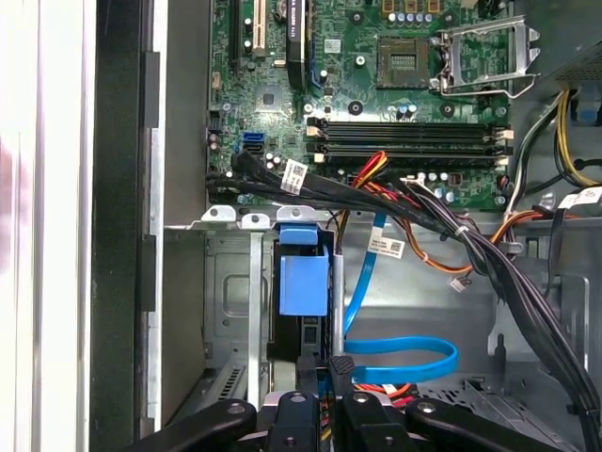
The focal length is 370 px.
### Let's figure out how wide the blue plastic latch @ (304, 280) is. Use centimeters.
2.1 cm

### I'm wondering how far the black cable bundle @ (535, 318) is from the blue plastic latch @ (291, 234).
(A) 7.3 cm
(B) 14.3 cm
(B) 14.3 cm

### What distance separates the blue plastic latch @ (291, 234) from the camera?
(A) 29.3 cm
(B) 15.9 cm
(B) 15.9 cm

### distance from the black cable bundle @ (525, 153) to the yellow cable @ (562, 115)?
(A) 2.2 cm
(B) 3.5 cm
(B) 3.5 cm

